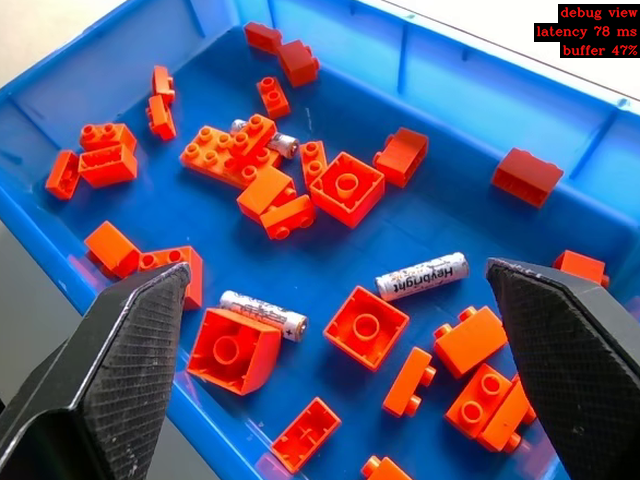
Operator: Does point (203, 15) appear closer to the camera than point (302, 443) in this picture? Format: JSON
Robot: {"value": false}
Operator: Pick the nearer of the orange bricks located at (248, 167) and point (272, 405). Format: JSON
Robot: {"value": "point (272, 405)"}
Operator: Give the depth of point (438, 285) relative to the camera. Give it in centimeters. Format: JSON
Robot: {"value_cm": 21.7}
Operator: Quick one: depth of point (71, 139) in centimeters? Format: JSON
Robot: {"value_cm": 29.4}
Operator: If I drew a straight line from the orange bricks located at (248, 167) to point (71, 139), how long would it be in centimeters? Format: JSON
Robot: {"value_cm": 13.8}
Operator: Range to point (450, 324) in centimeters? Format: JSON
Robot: {"value_cm": 20.8}
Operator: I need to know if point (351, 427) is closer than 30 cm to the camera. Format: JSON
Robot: {"value": true}
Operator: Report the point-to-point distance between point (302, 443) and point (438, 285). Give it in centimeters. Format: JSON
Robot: {"value_cm": 9.9}
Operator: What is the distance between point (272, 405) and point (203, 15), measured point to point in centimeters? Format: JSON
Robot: {"value_cm": 28.4}
